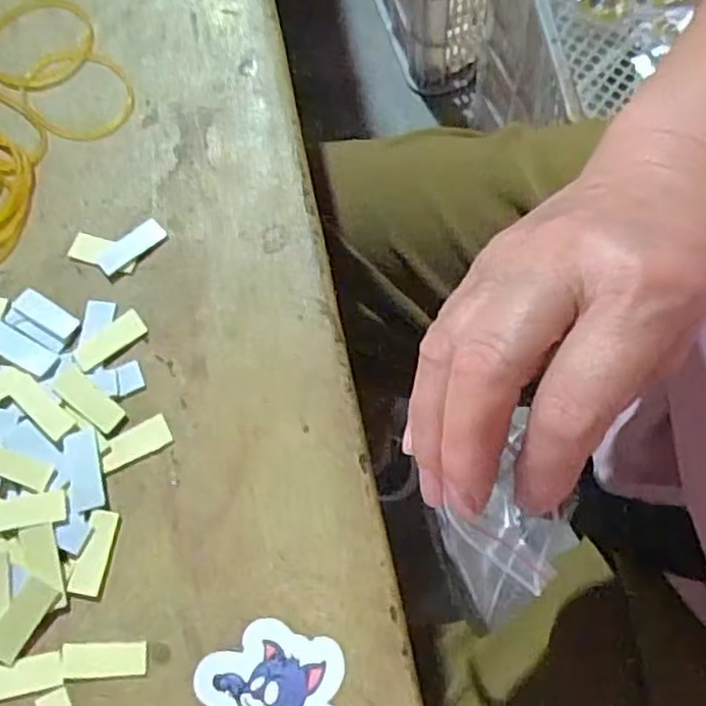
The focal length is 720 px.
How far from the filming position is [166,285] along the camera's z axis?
281 millimetres

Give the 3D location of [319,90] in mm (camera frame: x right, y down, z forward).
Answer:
(-53, -424, 1156)

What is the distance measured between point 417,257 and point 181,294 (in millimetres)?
176

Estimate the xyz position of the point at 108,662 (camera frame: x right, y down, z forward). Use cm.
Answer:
(-8.1, 10.3, 23.8)

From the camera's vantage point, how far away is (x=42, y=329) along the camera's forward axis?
10.86 inches

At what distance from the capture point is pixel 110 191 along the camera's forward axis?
295 millimetres

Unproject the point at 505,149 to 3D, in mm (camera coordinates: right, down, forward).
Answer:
(91, -122, 428)

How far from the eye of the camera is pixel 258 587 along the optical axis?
0.795 feet

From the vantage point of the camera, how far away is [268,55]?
1.015ft

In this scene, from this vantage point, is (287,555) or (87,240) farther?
(87,240)

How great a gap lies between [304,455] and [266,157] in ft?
0.410

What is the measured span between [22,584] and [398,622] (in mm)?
127

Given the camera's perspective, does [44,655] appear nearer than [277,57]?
Yes

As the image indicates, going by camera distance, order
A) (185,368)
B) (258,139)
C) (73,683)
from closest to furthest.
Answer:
(73,683) → (185,368) → (258,139)

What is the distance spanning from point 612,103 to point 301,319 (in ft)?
2.055

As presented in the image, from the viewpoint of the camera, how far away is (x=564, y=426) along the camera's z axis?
0.197 meters

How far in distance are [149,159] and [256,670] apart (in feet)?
0.664

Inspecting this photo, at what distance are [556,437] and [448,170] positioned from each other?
0.255 m

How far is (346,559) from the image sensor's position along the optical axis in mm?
244

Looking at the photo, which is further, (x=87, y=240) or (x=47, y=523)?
(x=87, y=240)

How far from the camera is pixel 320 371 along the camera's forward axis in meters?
0.265

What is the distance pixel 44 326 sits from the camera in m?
0.276

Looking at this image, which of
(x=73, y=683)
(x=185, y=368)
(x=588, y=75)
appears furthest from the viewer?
(x=588, y=75)
